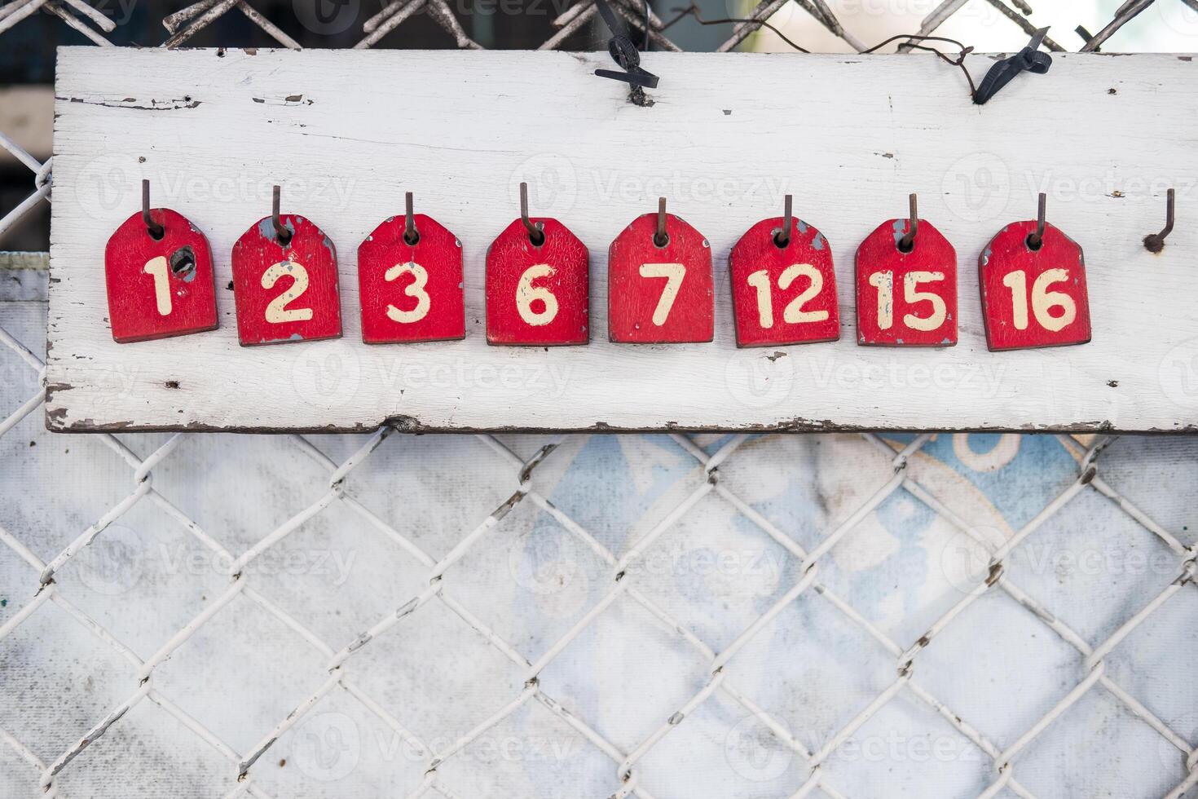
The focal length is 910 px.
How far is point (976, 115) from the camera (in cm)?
37.6
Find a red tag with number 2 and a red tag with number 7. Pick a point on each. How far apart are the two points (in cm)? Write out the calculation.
Red tag with number 2: at (285, 283), depth ~ 35.8 cm
Red tag with number 7: at (660, 283), depth ~ 35.1 cm
Difference across the image ~ 14.7 cm
Depth difference = 35.8 - 35.1 = 0.7 cm
Straight-line distance = sqrt(difference across the image**2 + depth difference**2) = sqrt(14.7**2 + 0.7**2) = 14.7 cm
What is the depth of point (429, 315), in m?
0.36
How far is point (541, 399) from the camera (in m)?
0.36
